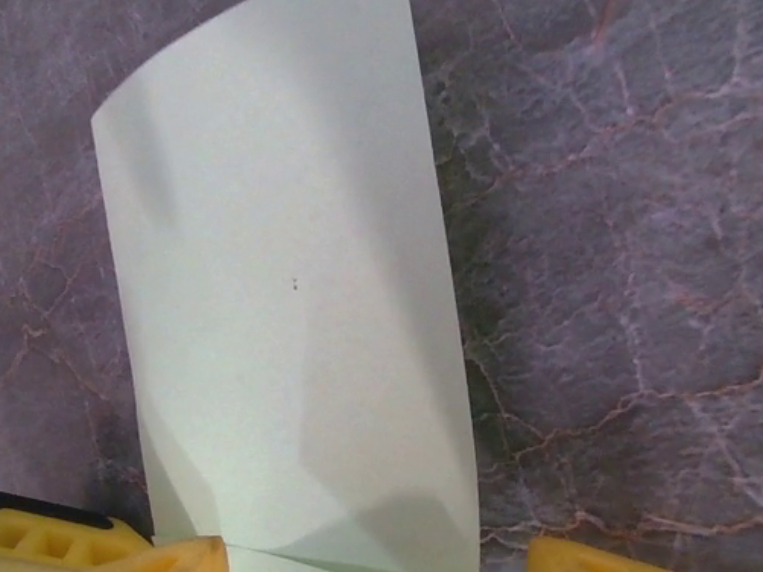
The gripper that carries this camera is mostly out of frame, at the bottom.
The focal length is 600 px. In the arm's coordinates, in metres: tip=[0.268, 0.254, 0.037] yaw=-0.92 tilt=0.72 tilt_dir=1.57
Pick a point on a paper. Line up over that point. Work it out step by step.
Paper: at (266, 160)
Going straight down, the gripper lands at: (438, 529)
Offset right in the image: about -0.040 m
Offset up in the image: about 0.072 m
Image right, in the arm's axes = (cos(yaw), sin(yaw)) = (cos(-0.92), sin(-0.92)) = (0.606, -0.796)
Image up, in the arm's axes = (-sin(yaw), cos(yaw)) = (0.796, 0.606)
Move = offset right * image right + offset up * image up = -0.040 * (0.606, -0.796) + 0.072 * (0.796, 0.606) = (0.033, 0.075) m
Goal = tip + move = (0.268, 0.254) + (0.033, 0.075) = (0.301, 0.329) m
Length of the move = sqrt(0.033^2 + 0.075^2) = 0.082 m
Already lined up (within 0.02 m)? 0.082 >= 0.02, so no
